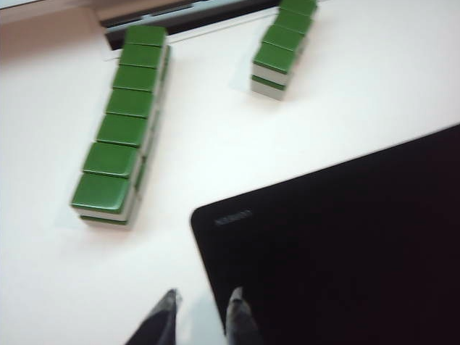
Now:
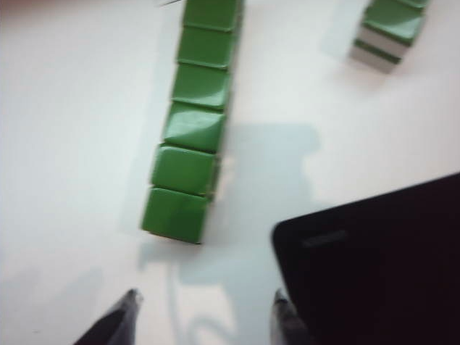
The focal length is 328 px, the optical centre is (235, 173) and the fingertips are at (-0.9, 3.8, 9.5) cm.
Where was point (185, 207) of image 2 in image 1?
[111, 185]
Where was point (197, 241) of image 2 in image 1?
[122, 216]
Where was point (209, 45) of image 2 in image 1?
[139, 76]
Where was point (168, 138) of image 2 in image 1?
[100, 137]
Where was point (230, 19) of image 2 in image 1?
[156, 59]
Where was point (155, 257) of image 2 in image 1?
[85, 246]
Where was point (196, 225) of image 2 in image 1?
[119, 199]
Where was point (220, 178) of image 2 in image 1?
[147, 177]
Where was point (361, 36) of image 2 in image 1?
[255, 72]
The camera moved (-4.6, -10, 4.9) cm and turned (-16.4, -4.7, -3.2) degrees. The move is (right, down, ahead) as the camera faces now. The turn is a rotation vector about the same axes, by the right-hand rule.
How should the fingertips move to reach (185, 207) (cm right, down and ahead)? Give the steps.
Match in image 1: (111, 185)
Lens distortion: small
Corrected for the turn = (111, 185) rotated by (16.4, 4.7, 3.2) degrees = (140, 84)
Shift in y = 84 − 207 = -123 px
Pixels from centre = 84 − 173 = -89 px
Depth = (focal length × move down − pixels from centre × move ahead) / shift = (328 × (-10) − (-89) × 4.9) / (-123) = (-3280 − (-436.1)) / (-123) = -2843.9 / (-123) = 23.1 cm
Right of the camera = (x − centre x) × depth / focal length = (185 − 235) × 23.1 / 328 = -3.5 cm
Down from the camera = (y − centre y) × depth / focal length = (207 − 173) × 23.1 / 328 = 2.4 cm
From the fingertips = (right, down, depth) − fingertips = (-3.5, 2.4, 23.1) − (-0.9, 3.8, 9.5) = (-2.6, -1.4, 13.6) cm
Would closing now pinch that exact spot? no
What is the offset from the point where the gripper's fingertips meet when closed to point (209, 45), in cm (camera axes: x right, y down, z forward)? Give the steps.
Match in image 1: (139, 76)
Lens distortion: small
Corrected for the turn = (139, 76) rotated by (16.4, 4.7, 3.2) degrees = (165, -41)
Shift in y = -41 − 45 = -86 px
Pixels from centre = -41 − 173 = -214 px
Depth = (focal length × move down − pixels from centre × move ahead) / shift = (328 × (-10) − (-214) × 4.9) / (-86) = (-3280 − (-1048.6)) / (-86) = -2231.4 / (-86) = 25.9 cm
Right of the camera = (x − centre x) × depth / focal length = (209 − 235) × 25.9 / 328 = -2.1 cm
Down from the camera = (y − centre y) × depth / focal length = (45 − 173) × 25.9 / 328 = -10.1 cm
From the fingertips = (right, down, depth) − fingertips = (-2.1, -10.1, 25.9) − (-0.9, 3.8, 9.5) = (-1.2, -13.9, 16.4) cm
Would closing now pinch that exact spot? no
